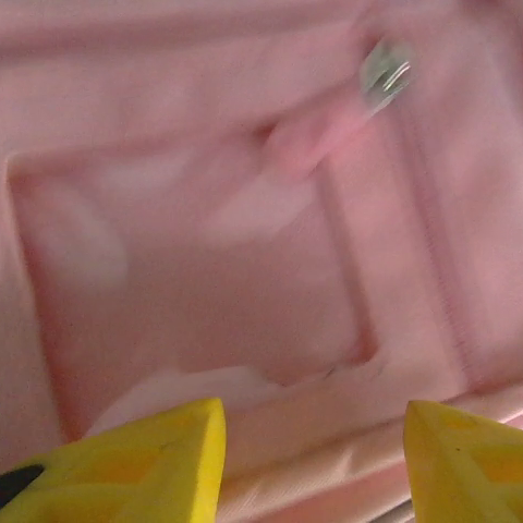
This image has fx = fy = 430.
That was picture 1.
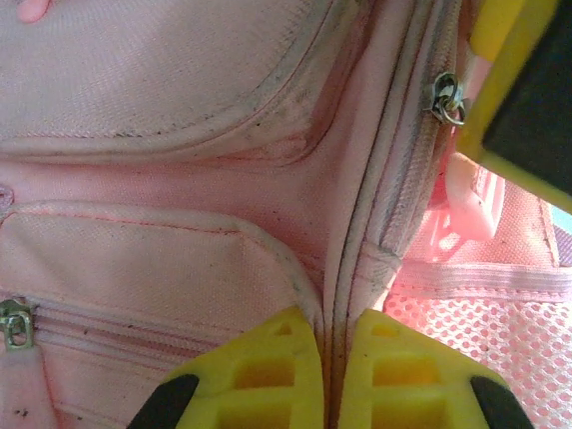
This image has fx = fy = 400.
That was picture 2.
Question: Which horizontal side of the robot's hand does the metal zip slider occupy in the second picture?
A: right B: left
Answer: B

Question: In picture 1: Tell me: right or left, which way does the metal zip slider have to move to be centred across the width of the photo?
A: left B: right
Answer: A

